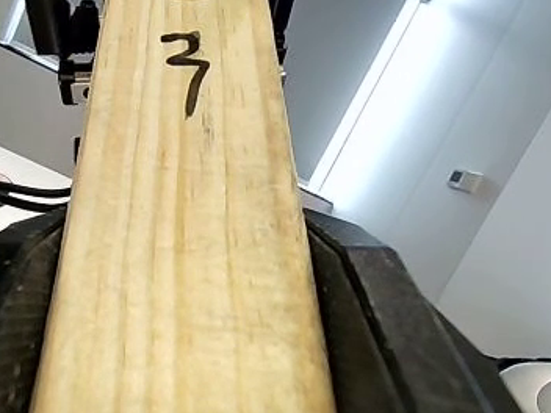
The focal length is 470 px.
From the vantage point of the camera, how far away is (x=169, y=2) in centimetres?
10.5

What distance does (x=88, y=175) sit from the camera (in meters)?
0.08

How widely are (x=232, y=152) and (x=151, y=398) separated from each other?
1.70 inches

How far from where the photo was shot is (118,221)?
2.96 inches

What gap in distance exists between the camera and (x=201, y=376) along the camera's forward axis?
0.212 ft

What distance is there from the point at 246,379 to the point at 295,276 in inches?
0.66

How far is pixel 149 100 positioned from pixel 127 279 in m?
0.04

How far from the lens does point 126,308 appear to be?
0.07m

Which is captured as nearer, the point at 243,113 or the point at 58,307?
the point at 58,307

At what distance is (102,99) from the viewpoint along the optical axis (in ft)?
0.29

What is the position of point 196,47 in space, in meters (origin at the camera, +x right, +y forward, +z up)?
(-0.017, 0.099, 0.034)

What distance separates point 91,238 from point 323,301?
0.123ft

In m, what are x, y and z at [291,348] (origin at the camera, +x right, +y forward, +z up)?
(0.002, 0.068, -0.020)

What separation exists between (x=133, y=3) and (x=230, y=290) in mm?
72

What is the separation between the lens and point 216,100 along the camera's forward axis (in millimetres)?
92

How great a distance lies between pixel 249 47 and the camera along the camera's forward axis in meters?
0.10

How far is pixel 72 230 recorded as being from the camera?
0.07 meters

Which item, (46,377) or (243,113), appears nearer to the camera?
(46,377)

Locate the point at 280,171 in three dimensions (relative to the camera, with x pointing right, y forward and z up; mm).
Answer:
(1, 85, 6)

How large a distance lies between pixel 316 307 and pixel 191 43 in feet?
0.20
